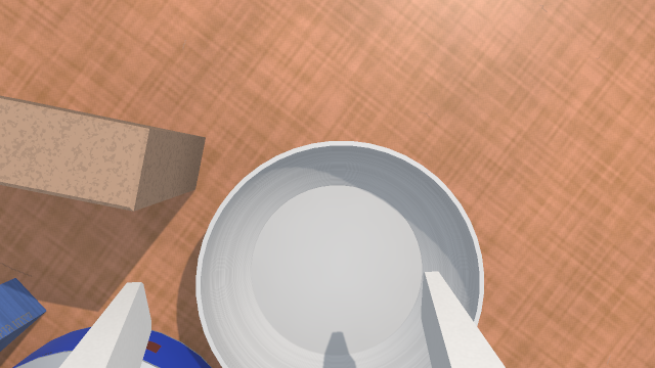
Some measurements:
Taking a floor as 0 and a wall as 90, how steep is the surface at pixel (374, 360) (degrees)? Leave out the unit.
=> 50
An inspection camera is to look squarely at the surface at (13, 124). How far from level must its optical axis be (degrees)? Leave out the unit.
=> 90
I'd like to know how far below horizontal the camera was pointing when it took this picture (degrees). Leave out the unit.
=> 86
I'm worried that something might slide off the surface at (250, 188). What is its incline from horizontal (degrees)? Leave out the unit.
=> 69
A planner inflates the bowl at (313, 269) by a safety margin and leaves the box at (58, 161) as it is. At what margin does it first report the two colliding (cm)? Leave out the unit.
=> 1.2
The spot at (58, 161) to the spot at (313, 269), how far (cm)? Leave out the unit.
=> 9.6
